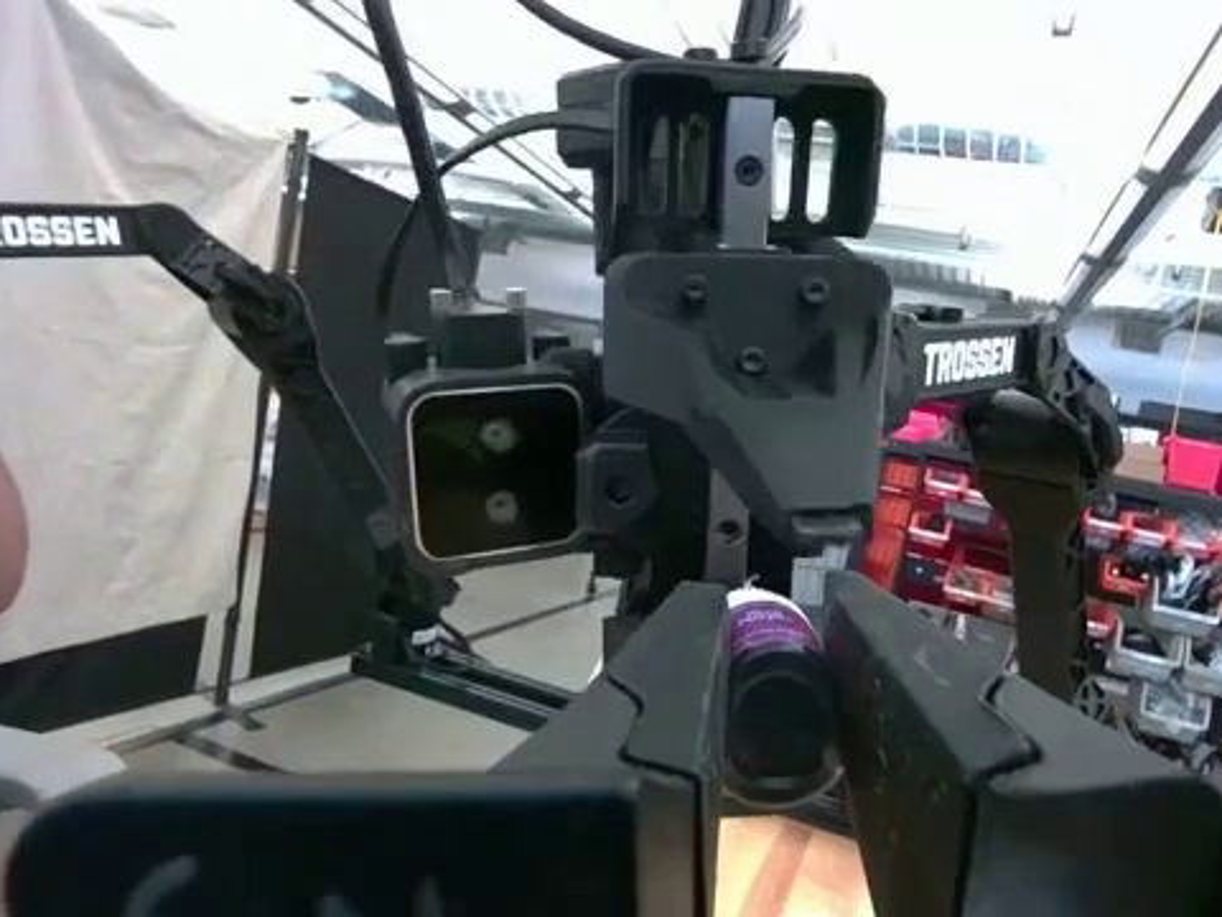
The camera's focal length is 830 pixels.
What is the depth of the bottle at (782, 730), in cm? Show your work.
Real span: about 2.5 cm
Edge pixels: (782, 597), (782, 806)
Span in the image = 806 - 597 = 209 px
Depth = focal length * real span / span in the image = 830 * 2.5 / 209 = 9.9 cm
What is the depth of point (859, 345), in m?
0.166
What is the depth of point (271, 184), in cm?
226.3
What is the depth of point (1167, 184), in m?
3.012
